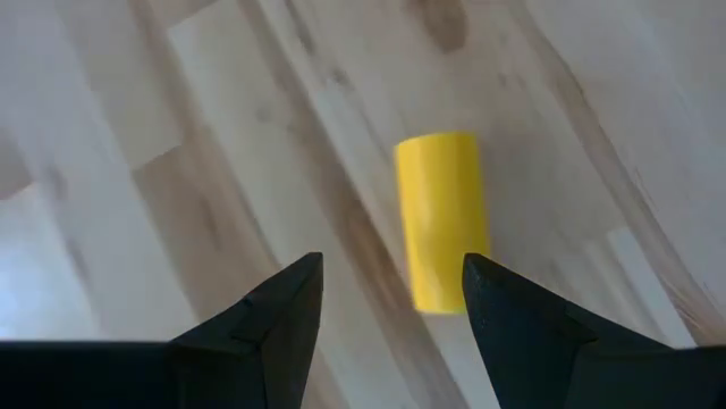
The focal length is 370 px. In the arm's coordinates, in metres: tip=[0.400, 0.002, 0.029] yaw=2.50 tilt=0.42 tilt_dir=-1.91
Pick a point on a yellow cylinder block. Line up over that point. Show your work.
Yellow cylinder block: pixel (441, 222)
Spot straight below the gripper: (402, 265)
Error right in the image ~ 0.014 m
Error up in the image ~ 0.015 m
Image right, in the arm's axes = (cos(yaw), sin(yaw)) = (cos(2.50), sin(2.50)) = (-0.801, 0.598)
Image up, in the arm's axes = (-sin(yaw), cos(yaw)) = (-0.598, -0.801)
Move = error right * image right + error up * image up = 0.014 * (-0.801, 0.598) + 0.015 * (-0.598, -0.801) = (-0.020, -0.004) m
New position = tip + move = (0.400, 0.002) + (-0.020, -0.004) = (0.380, -0.002) m
Length of the move = sqrt((-0.020)**2 + (-0.004)**2) = 0.02040 m
Lined up already (within 0.02 m)? 0.02040 >= 0.02, so no
